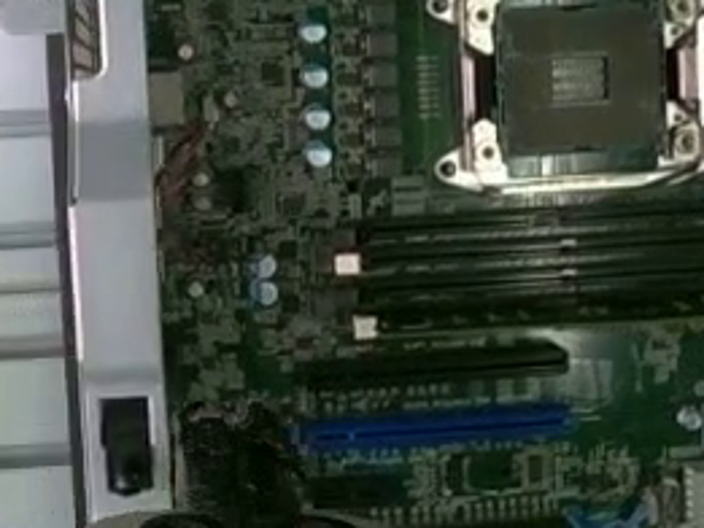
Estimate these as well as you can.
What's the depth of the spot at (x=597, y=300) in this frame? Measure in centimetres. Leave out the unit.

38.5

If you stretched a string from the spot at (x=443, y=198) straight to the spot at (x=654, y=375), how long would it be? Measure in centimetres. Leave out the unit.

9.7

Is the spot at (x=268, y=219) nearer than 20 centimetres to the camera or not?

No

